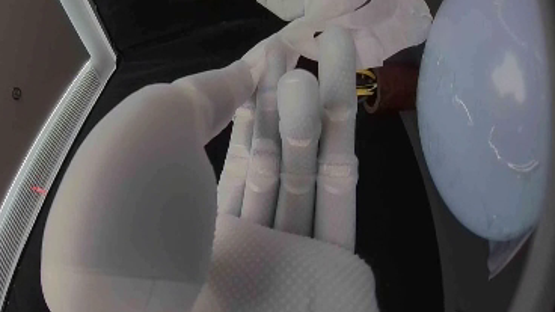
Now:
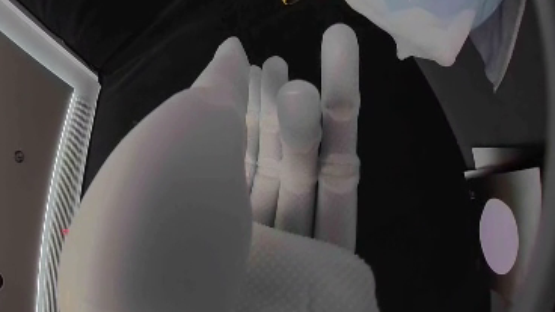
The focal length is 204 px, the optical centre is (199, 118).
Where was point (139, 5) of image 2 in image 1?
[179, 13]
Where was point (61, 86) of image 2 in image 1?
[79, 48]
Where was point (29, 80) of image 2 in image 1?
[51, 26]
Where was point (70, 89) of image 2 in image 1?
[86, 55]
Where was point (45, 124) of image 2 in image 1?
[53, 76]
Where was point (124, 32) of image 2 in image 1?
[155, 30]
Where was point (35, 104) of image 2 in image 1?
[49, 52]
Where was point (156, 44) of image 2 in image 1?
[182, 58]
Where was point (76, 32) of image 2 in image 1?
[110, 5]
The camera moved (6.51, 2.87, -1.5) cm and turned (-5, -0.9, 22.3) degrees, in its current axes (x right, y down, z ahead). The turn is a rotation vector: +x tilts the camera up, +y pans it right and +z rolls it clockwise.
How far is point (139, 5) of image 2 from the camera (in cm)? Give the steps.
Same point in image 1: (179, 13)
Lens distortion: too large to triangulate
Depth ≈ 127.8 cm
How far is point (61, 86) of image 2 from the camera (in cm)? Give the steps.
Same point in image 1: (79, 48)
Lens distortion: too large to triangulate
Depth ≈ 131.4 cm
